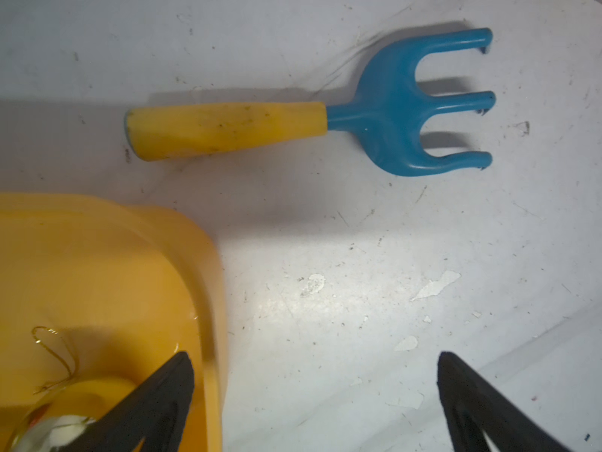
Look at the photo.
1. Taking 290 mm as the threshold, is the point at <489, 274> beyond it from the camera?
No.
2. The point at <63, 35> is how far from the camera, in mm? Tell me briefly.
Around 142 mm.
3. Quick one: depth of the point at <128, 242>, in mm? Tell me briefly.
Depth: 160 mm.
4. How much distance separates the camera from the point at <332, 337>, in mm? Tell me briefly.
Around 179 mm.
